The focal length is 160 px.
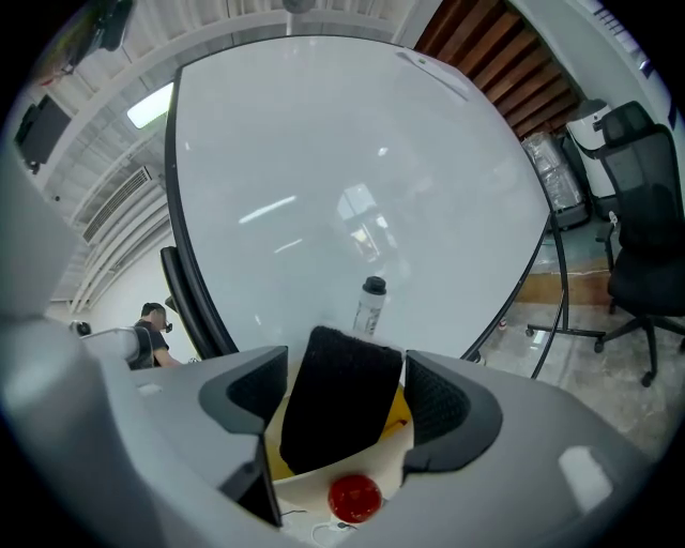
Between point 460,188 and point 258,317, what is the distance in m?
0.351

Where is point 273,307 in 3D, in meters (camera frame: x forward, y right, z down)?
(0.149, -0.070, 0.035)

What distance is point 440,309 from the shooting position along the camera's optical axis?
0.679 ft

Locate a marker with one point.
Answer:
(369, 305)

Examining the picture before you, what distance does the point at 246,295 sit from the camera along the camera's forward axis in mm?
144

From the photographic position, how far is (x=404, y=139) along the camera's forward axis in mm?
206

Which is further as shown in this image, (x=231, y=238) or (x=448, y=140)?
(x=448, y=140)

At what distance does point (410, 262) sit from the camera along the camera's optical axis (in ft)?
0.626

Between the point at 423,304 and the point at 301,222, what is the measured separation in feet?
0.590

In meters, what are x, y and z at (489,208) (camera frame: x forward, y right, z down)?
(0.245, 0.290, -0.127)

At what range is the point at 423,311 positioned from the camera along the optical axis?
0.198 metres

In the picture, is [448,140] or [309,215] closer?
[309,215]

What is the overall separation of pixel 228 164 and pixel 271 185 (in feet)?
0.217

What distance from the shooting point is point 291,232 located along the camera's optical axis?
15.9 centimetres

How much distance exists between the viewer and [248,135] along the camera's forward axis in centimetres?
15.3

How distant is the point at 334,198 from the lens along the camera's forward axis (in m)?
0.172

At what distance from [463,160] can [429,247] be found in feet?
0.763

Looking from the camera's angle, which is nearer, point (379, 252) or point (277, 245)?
point (277, 245)
